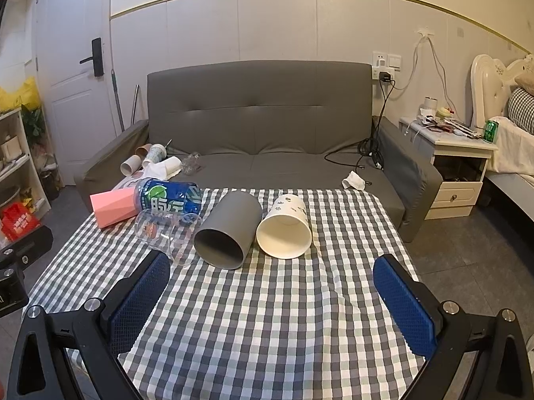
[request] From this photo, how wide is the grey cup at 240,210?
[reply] My estimate is 6 cm.
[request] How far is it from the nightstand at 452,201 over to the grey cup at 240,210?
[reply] Around 123 cm, point to point.
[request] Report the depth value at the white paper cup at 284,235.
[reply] About 31 cm from the camera.
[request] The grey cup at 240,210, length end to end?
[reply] around 11 cm
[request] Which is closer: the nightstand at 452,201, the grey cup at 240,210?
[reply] Going with the grey cup.
